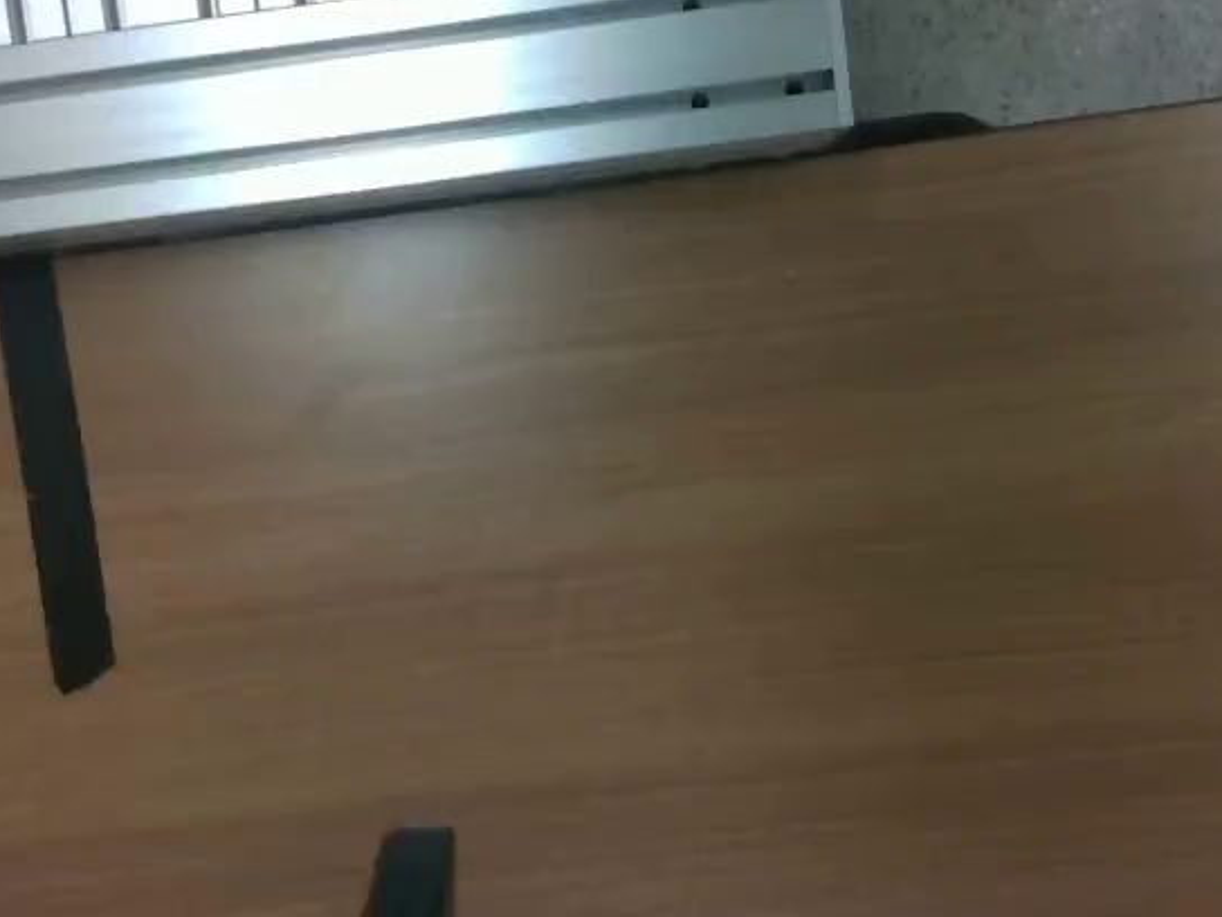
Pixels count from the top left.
### What's the depth to the aluminium base plate?
[A] 46 cm
[B] 67 cm
A

### How about the black tape strip, does it exceed 3.7 cm across?
[A] No
[B] Yes
A

### Tell me how far into the scene the black tape strip sits, measured from the camera.
[A] 34 cm
[B] 51 cm
B

### So how long's the black tape strip?
[A] 16 cm
[B] 8 cm
A

